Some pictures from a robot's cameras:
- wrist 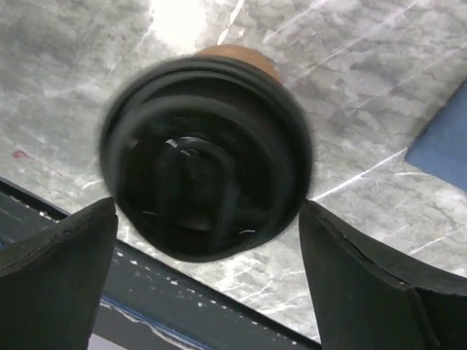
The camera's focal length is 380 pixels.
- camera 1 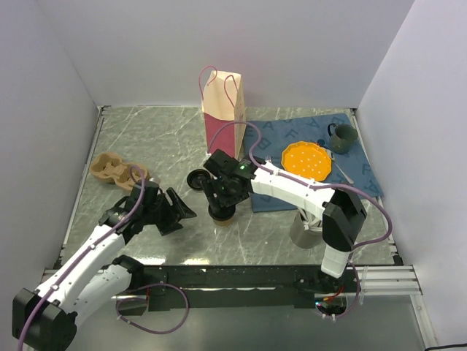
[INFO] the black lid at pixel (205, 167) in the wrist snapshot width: 81 mm
